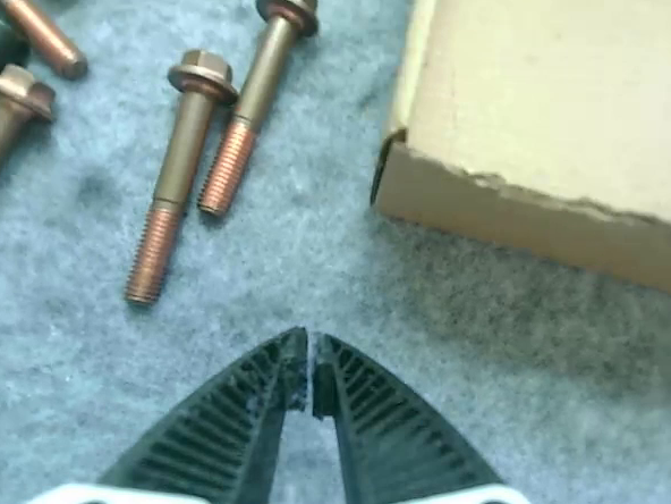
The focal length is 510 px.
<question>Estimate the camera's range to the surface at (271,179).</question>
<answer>15.7 cm.</answer>
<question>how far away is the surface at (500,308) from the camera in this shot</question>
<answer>15.0 cm.</answer>
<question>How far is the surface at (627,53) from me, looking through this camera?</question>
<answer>16.6 cm.</answer>
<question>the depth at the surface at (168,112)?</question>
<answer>16.1 cm.</answer>
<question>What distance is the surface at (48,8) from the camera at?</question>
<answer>16.8 cm.</answer>
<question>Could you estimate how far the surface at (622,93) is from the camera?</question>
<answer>16.3 cm.</answer>
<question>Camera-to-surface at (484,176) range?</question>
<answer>10.4 cm.</answer>
